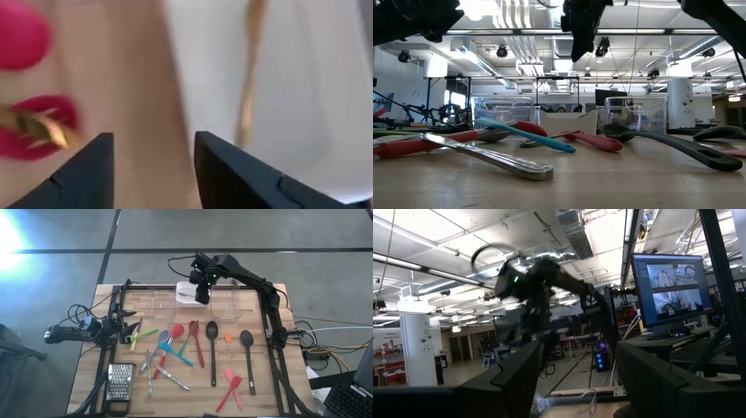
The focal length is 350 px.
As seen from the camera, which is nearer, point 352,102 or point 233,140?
point 352,102

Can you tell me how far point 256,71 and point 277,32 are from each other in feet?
0.14

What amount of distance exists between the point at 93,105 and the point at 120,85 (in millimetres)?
32

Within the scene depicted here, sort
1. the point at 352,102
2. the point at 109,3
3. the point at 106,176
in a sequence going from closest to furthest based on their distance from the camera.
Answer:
the point at 106,176 → the point at 352,102 → the point at 109,3

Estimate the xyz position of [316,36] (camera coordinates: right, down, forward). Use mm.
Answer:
(117, -63, 346)

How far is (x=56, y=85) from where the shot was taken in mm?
329

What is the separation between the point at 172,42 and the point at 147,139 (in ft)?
0.31

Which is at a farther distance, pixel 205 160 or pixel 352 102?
pixel 352 102

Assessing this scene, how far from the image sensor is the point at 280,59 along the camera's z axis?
0.35m

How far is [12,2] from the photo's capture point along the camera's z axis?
29.8 cm

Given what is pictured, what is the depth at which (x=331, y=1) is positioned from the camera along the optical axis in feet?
1.04

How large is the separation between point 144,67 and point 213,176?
0.849ft

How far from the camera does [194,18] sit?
343mm

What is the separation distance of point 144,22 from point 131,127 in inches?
4.08

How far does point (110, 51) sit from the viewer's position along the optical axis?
1.109 feet

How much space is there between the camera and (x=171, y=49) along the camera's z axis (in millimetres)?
341

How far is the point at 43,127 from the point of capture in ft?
1.00

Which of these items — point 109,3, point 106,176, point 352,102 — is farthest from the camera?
point 109,3

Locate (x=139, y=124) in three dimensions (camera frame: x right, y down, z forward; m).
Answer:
(-0.045, 0.019, 0.341)

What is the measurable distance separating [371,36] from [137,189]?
0.890 ft

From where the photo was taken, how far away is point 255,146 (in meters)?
0.35

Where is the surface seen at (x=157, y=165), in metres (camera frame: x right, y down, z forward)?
(-0.029, 0.059, 0.343)

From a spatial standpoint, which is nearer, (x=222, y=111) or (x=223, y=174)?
(x=223, y=174)
